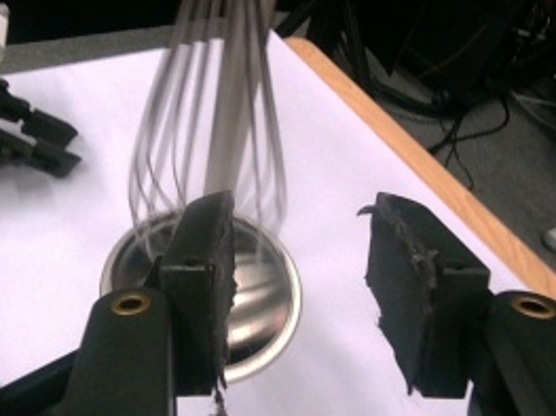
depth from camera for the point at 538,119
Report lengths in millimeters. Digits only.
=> 1781
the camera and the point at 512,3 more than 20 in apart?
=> Yes
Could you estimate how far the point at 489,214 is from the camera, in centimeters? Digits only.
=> 48.4
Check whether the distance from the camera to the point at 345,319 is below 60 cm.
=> Yes
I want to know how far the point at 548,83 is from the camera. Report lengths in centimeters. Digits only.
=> 195.7
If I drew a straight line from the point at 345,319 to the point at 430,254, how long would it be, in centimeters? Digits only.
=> 28.5
